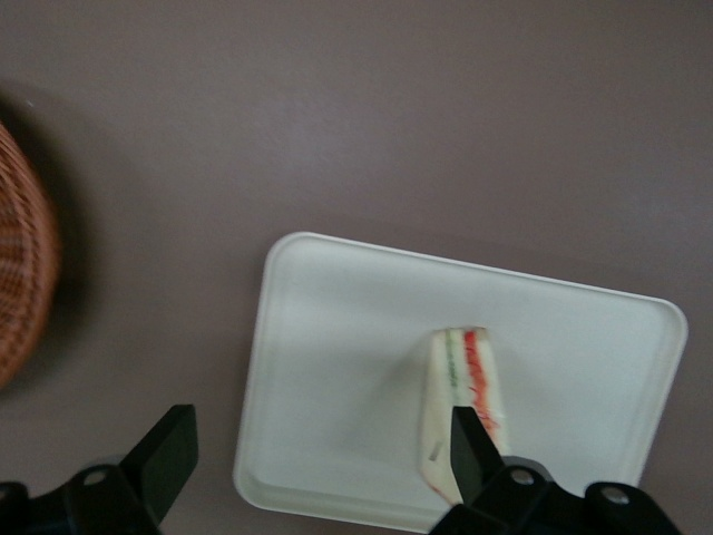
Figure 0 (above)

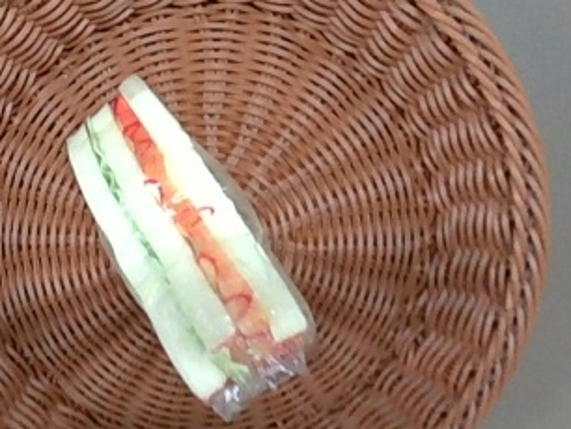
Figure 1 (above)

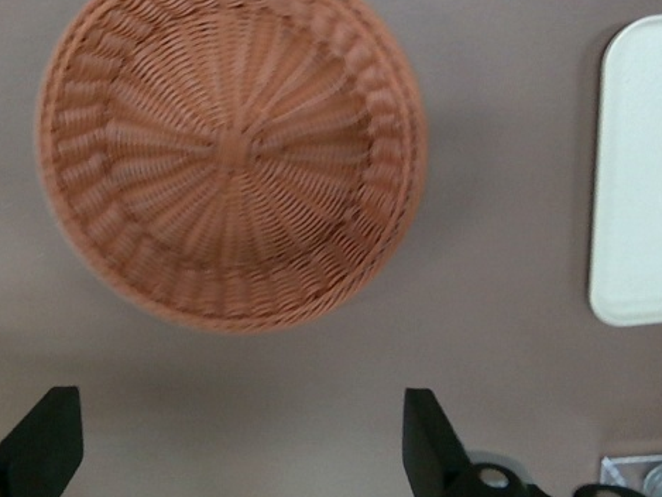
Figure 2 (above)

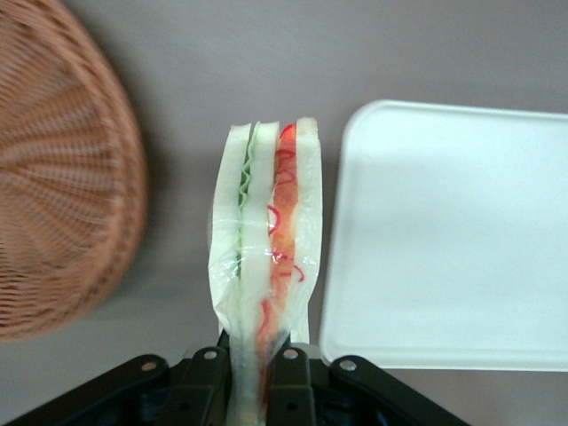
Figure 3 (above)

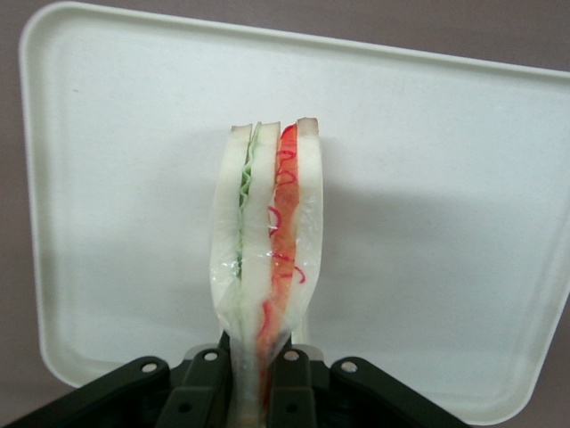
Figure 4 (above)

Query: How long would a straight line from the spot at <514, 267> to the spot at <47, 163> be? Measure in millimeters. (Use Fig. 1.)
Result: I get 215 mm.
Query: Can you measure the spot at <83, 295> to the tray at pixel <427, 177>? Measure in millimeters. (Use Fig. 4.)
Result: It's about 263 mm.
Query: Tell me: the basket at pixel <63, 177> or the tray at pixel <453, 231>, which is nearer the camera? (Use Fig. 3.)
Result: The nearer one is the basket.
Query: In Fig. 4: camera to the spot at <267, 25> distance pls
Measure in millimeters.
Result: Roughly 211 mm.
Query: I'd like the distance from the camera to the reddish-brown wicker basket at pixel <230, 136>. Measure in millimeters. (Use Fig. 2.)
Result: 435 mm or so.
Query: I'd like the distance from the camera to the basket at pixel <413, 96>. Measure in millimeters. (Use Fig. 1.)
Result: Estimated at 347 mm.
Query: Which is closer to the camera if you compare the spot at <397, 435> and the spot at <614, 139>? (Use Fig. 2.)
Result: The spot at <614, 139> is nearer.
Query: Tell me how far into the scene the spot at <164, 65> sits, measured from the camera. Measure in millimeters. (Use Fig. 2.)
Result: 413 mm.
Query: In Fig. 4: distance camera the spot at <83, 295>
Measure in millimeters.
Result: Close to 255 mm.
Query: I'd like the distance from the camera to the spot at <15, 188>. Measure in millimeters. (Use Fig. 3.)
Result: The depth is 280 mm.
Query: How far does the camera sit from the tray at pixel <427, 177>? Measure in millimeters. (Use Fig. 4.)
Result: That's 235 mm.
